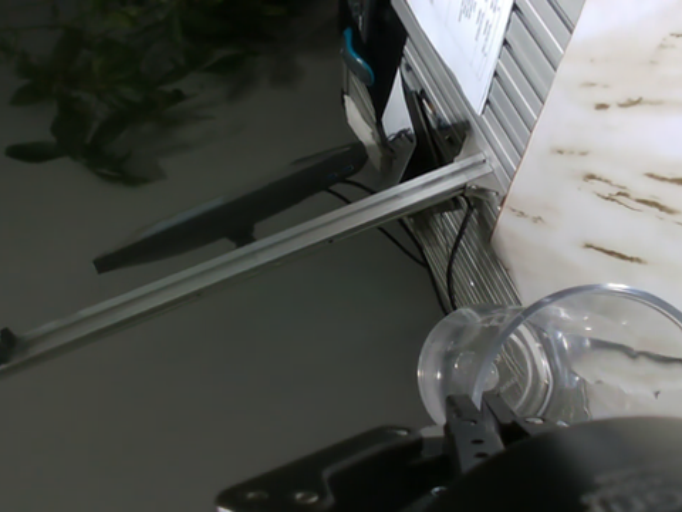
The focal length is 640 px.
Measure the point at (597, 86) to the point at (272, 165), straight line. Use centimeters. 114 cm.
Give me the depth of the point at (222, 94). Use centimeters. 162 cm.
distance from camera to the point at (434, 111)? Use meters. 0.88 m.
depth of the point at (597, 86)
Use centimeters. 51 cm.
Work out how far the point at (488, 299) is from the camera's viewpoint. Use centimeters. 96 cm.
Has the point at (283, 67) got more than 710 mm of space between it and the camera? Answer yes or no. Yes.
